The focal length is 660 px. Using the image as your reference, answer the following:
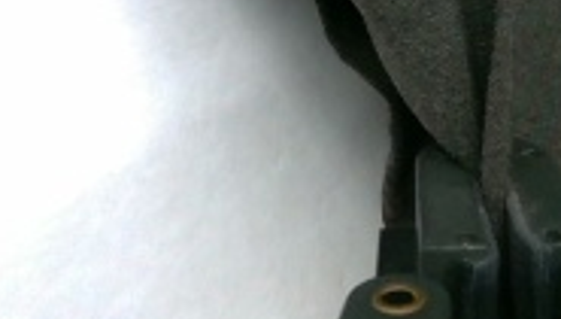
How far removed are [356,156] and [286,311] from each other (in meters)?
0.043

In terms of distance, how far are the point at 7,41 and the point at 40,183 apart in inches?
1.40

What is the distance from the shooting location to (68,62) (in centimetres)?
16.8

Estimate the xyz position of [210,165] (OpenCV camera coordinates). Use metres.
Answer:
(-0.016, 0.001, 0.164)

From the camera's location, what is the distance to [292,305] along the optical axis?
0.156 metres

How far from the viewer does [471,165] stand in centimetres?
9.5

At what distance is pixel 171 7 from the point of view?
6.95 inches

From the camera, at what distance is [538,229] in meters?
0.077

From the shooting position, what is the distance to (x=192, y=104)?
0.169 meters

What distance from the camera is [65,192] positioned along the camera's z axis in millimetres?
158

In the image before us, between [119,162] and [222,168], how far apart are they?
0.90 inches

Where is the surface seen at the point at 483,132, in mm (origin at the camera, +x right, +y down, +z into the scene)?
(32, -4, 99)

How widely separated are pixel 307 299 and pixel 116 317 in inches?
1.60

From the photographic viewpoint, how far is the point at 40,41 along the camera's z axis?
6.64 inches

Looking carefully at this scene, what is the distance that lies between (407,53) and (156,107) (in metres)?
0.079

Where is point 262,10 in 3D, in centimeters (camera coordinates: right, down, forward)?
(-0.4, -4.0, 18.0)

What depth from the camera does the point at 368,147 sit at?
0.172m
